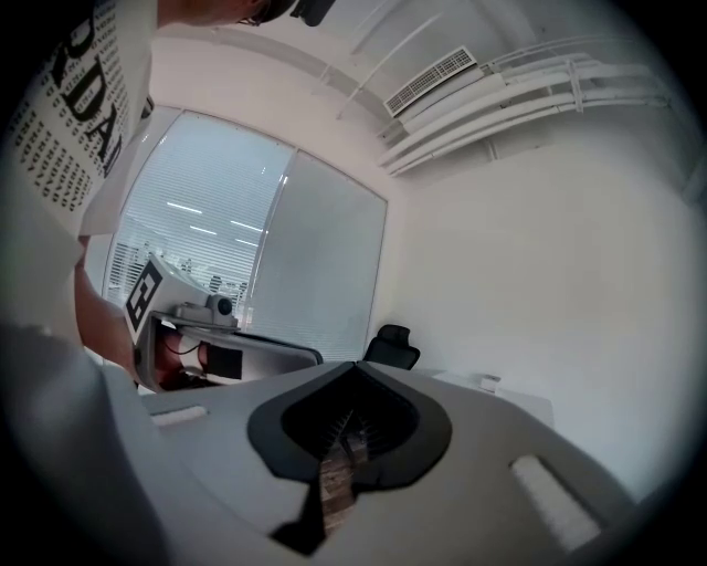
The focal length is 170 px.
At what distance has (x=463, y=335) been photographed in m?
1.197

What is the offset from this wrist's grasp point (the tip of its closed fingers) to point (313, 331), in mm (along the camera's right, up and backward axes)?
(-347, -386, -1285)

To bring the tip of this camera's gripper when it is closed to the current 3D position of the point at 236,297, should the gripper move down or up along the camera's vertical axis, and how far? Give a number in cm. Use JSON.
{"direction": "down", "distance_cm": 7.4}

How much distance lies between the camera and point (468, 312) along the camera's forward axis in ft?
3.961

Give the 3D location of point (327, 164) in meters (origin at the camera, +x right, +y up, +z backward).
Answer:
(-0.259, 1.139, -1.429)

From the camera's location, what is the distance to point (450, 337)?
4.236ft

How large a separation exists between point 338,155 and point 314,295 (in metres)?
1.447

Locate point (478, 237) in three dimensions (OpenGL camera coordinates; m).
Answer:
(1.094, 0.380, -1.238)

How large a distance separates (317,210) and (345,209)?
292mm

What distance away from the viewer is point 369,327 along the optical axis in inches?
67.88

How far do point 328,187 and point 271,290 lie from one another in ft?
3.492

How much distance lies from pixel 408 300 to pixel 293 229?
52.95 inches

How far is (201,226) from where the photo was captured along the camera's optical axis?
916 millimetres

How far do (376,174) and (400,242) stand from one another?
0.874 m

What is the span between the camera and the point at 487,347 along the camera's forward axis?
3.326ft

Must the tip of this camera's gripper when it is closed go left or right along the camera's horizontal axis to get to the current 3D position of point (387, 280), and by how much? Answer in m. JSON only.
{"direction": "right", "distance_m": 0.381}

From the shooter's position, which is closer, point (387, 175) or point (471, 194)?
point (471, 194)

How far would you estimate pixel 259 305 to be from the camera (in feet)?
3.786

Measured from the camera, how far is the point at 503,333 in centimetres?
94.6

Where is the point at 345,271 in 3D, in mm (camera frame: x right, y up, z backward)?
(-83, 86, -1559)

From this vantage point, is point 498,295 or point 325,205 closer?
point 498,295

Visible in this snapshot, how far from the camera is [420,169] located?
1.956m

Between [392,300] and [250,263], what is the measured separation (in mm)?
1492

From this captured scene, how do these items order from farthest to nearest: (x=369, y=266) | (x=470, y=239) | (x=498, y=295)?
1. (x=369, y=266)
2. (x=470, y=239)
3. (x=498, y=295)

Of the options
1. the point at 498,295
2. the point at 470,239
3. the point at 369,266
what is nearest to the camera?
the point at 498,295

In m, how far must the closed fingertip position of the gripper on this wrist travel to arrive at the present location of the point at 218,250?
1.341

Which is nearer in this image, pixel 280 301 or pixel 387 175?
pixel 280 301
